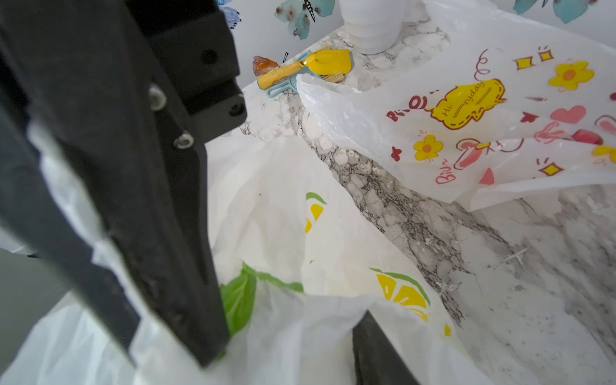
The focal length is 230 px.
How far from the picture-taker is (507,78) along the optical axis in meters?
0.305

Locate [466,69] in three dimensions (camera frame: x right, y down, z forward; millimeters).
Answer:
(224, -162, 334)

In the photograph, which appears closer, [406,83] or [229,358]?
[229,358]

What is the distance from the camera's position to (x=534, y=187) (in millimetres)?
244

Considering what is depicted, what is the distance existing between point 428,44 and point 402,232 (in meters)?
0.342

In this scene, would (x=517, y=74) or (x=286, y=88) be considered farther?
(x=286, y=88)

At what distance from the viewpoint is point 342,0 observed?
388 mm

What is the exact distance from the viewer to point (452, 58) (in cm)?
35.3

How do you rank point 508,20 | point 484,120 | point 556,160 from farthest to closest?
1. point 508,20
2. point 484,120
3. point 556,160

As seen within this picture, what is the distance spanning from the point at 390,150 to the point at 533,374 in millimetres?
257

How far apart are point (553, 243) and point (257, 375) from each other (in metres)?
0.355

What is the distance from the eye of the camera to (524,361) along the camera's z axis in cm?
24.0

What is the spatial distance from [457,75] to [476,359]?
329mm

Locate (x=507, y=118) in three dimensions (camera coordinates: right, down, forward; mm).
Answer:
(220, -77, 264)

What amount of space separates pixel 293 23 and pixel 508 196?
52.8 cm

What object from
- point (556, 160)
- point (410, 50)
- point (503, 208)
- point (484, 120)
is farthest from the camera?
point (410, 50)

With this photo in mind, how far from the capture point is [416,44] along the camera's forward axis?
44.4 cm

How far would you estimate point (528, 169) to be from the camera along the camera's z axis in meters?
0.242

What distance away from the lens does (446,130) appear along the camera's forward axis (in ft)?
0.953

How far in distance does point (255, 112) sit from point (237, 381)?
0.484 metres

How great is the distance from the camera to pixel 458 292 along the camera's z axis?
0.906ft

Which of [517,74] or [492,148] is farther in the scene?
[517,74]

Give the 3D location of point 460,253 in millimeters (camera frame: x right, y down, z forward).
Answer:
(186, 69, 291)
